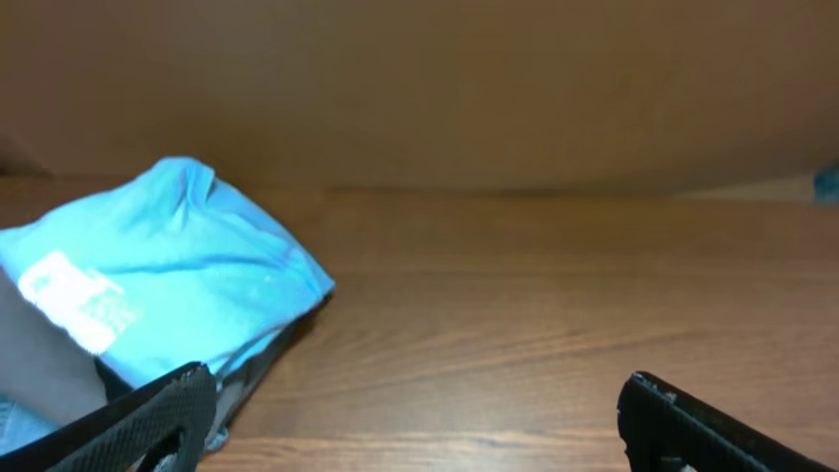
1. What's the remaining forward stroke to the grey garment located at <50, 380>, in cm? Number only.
19.6
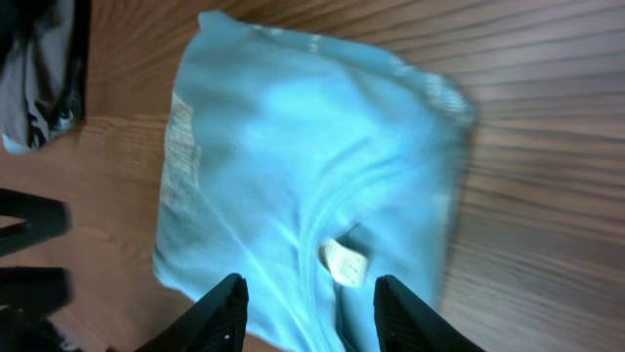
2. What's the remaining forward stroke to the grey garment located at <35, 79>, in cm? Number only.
29.1
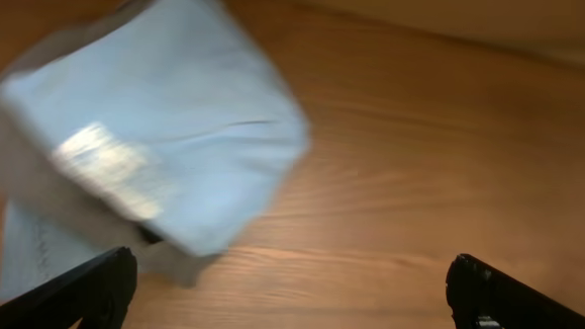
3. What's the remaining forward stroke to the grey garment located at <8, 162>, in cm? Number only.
19.3
